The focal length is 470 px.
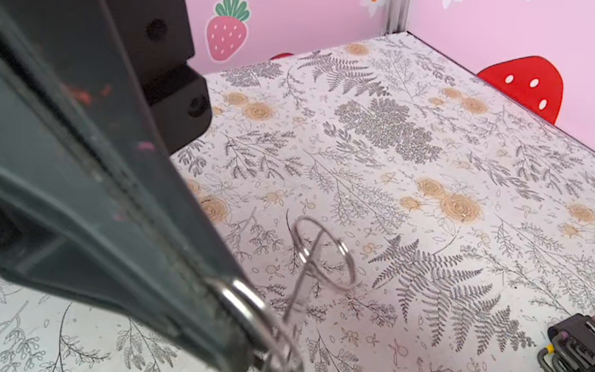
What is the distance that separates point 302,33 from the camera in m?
0.802

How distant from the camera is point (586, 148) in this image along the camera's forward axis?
605mm

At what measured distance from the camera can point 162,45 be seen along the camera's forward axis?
0.462 feet

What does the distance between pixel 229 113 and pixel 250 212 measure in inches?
6.90

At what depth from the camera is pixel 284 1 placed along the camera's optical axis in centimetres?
75.7

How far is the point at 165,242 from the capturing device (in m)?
0.081

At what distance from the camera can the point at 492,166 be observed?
0.549 metres

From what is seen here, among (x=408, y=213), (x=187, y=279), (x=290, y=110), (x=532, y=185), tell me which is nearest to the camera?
(x=187, y=279)

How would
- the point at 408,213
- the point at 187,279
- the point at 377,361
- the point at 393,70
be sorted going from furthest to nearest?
the point at 393,70 → the point at 408,213 → the point at 377,361 → the point at 187,279

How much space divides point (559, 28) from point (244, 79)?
0.439 m

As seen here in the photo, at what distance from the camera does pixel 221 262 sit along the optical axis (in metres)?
0.081

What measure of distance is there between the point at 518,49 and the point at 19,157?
73.1 cm

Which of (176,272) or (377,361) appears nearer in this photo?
(176,272)

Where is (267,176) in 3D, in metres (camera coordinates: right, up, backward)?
(-0.029, 0.008, -0.523)

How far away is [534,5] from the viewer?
2.093 feet

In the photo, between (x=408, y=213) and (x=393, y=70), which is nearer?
(x=408, y=213)

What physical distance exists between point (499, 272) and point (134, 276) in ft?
1.356

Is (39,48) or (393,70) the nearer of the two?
(39,48)

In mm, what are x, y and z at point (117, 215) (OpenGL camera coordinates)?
(-28, -5, -80)

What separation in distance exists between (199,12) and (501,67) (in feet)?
1.500

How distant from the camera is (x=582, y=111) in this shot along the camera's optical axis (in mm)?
611

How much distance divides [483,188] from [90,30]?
1.619 ft

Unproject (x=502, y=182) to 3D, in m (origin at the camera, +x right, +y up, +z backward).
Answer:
(0.243, 0.003, -0.525)
